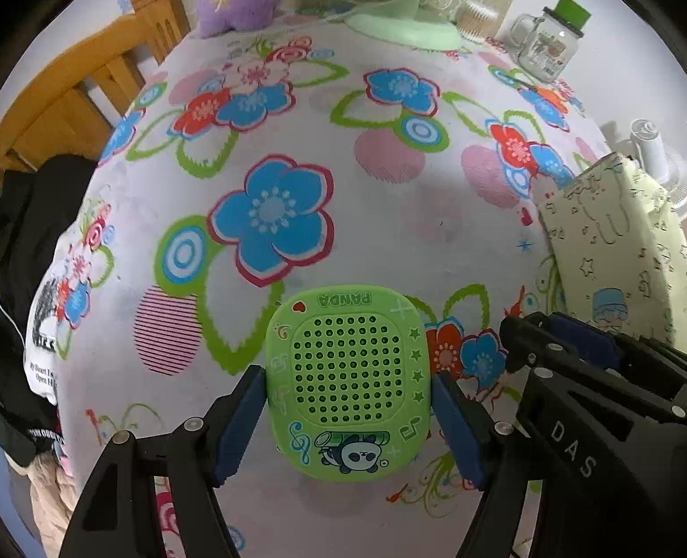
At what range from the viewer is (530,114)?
0.228 metres

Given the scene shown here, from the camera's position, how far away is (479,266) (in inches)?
6.64

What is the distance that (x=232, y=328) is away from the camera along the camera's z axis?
0.150 meters

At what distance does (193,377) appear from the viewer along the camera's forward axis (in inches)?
5.55

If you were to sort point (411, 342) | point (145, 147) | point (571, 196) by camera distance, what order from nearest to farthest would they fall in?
1. point (411, 342)
2. point (571, 196)
3. point (145, 147)

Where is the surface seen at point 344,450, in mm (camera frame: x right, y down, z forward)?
(0, 73, 101)

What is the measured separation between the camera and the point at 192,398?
0.451 ft

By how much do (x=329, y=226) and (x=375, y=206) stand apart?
34mm

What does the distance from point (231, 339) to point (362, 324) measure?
83mm

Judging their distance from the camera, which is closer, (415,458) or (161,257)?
(415,458)

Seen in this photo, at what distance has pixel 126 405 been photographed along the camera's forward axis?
13.0 cm

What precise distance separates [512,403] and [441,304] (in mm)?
88

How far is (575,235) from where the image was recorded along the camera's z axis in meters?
0.143

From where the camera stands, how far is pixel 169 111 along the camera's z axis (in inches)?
7.89

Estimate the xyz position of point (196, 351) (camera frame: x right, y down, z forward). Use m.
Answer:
(-0.090, 0.043, 0.145)

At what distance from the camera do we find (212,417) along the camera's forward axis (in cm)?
7.5

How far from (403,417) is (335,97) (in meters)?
0.247

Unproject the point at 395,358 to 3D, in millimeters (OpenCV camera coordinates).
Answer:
(23, 35, 114)

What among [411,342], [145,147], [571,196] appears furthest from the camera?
[145,147]

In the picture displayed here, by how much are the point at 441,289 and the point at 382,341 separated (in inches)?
2.65

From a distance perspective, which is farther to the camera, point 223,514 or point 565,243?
point 565,243

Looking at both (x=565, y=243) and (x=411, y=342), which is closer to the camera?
(x=411, y=342)

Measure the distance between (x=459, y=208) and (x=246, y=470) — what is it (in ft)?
0.739
